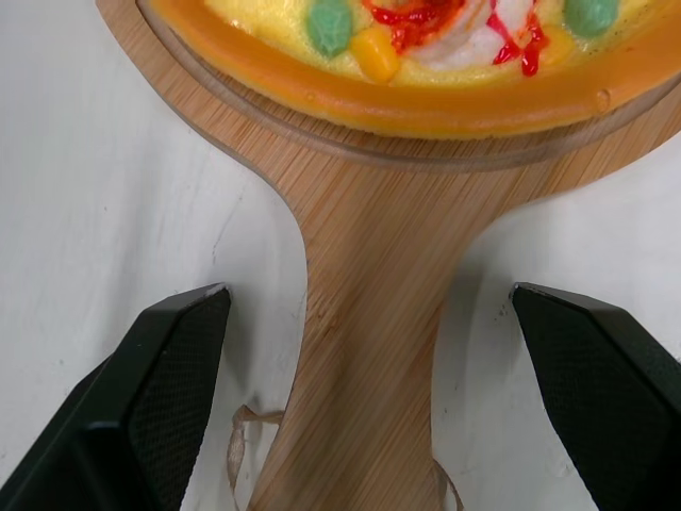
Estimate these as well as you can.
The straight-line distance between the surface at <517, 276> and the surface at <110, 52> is 124 mm.
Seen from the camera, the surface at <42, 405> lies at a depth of 103 mm.
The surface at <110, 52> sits 113 mm from the camera.
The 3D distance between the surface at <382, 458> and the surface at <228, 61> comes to 92 mm.
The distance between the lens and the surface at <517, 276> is 103 mm.
